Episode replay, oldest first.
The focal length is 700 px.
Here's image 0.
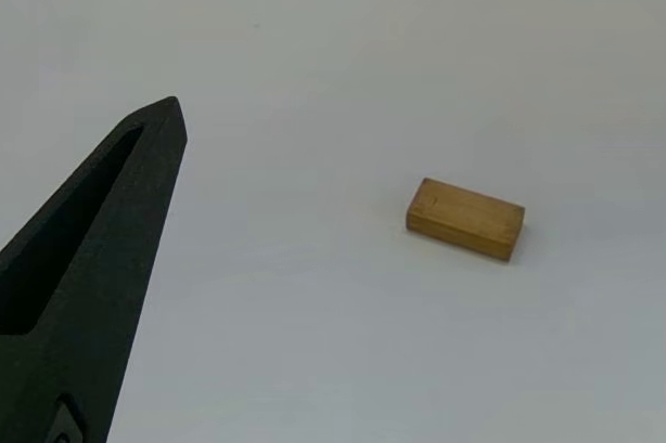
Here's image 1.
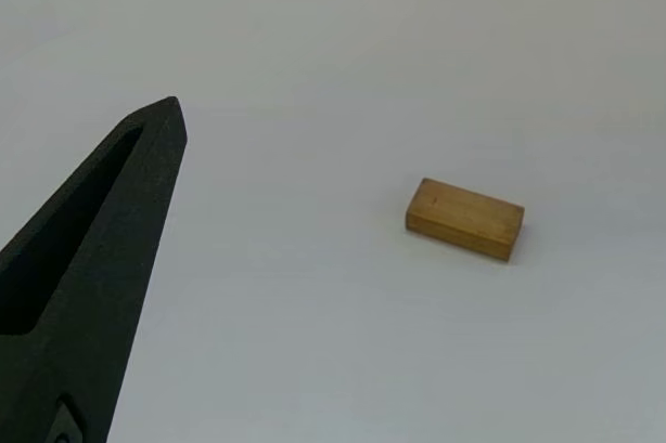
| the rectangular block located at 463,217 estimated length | 5.7 cm |
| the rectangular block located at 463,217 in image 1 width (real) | 3.0 cm |
